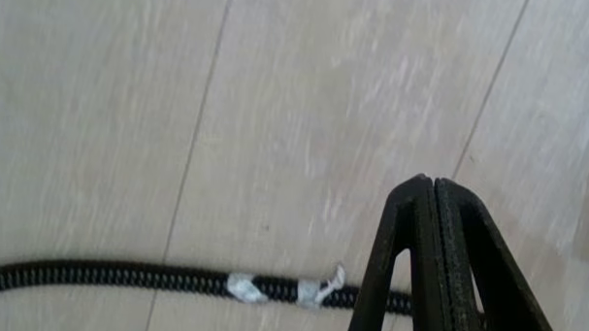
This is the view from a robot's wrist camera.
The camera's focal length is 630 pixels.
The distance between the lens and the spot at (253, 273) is 55.2 cm.
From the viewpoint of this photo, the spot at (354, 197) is 52.5 cm away.
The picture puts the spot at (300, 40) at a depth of 49.5 cm.
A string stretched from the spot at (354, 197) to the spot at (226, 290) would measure 13.6 cm.
